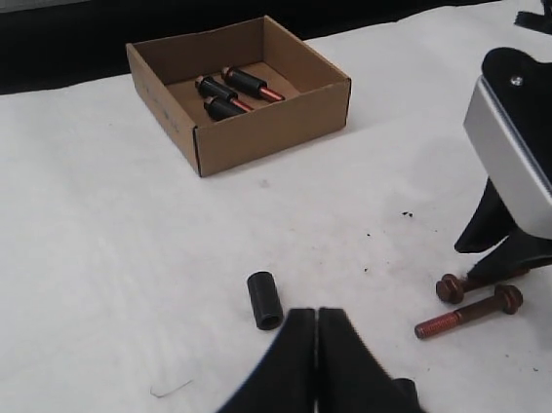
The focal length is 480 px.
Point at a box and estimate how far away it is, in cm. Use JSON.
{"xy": [272, 136], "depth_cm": 39.5}
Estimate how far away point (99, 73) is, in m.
0.501
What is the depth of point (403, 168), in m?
0.409
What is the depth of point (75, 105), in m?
0.434
